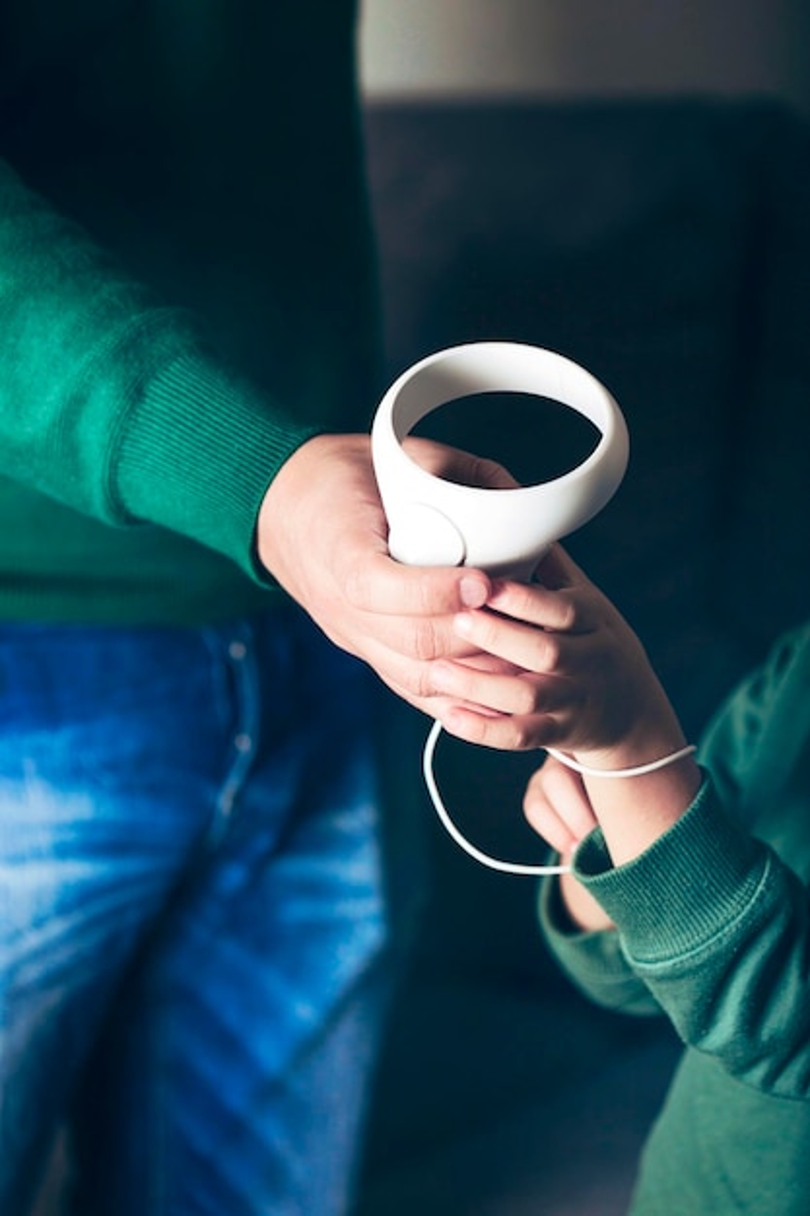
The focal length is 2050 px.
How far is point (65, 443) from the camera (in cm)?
87.1
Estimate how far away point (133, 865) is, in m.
1.077
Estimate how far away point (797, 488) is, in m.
1.046
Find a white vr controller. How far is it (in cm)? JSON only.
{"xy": [474, 507], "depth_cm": 72.2}
